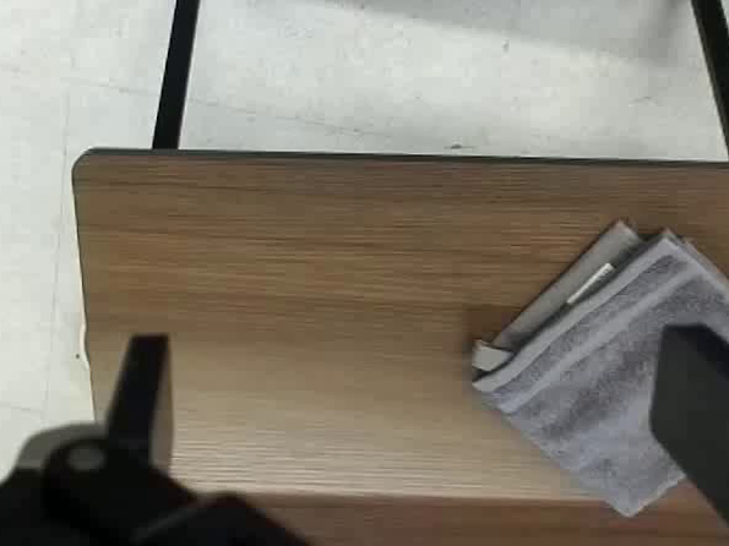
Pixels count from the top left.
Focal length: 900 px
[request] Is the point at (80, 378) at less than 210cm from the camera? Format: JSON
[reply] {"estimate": true}
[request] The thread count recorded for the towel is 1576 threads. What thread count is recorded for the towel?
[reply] 1576 threads
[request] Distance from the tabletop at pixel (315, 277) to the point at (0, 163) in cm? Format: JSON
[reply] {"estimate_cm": 88.5}
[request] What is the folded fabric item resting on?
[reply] The grey towel is on the wood-grain tabletop.
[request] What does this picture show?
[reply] A folded grey towel lies on a wood-grain tabletop above a pale floor, with dark gripper fingers at the edges of the view.
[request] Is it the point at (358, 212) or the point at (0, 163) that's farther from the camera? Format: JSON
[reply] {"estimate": "point at (0, 163)"}
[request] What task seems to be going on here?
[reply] Handling or folding a towel
